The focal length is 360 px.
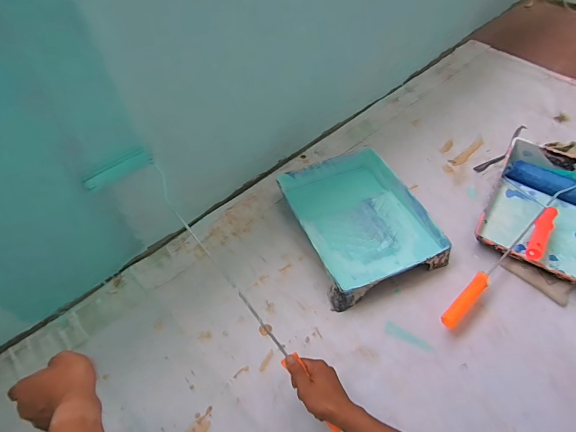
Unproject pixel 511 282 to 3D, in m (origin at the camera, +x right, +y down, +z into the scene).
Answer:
(0.468, 0.138, 0.733)

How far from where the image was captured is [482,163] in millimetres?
937

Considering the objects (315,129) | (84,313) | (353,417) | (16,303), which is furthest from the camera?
(315,129)

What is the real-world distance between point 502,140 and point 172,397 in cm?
101.1

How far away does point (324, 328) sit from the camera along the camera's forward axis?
0.701m

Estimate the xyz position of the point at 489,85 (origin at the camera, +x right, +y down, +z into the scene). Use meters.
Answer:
(0.636, -0.409, 1.112)

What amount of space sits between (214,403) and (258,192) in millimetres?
480

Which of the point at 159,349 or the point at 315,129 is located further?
the point at 315,129

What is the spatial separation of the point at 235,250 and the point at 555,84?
3.648 feet

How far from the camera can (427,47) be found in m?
1.164

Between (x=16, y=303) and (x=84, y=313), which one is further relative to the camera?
(x=84, y=313)

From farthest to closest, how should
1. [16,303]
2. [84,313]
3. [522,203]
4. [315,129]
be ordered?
[315,129] > [522,203] > [84,313] > [16,303]

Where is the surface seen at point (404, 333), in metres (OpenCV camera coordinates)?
(0.226, 0.228, 0.690)

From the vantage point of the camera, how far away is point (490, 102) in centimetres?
105.1

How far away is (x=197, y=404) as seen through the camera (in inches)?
24.94

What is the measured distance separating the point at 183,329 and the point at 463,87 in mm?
1063

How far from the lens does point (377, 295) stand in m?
0.735

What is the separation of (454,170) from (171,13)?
73.7 centimetres

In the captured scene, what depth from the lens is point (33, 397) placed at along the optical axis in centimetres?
41.5

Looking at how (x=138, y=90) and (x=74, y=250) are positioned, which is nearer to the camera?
(x=138, y=90)

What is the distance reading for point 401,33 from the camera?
1.045 metres

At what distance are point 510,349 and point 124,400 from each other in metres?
0.698

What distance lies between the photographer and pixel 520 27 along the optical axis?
52.86 inches
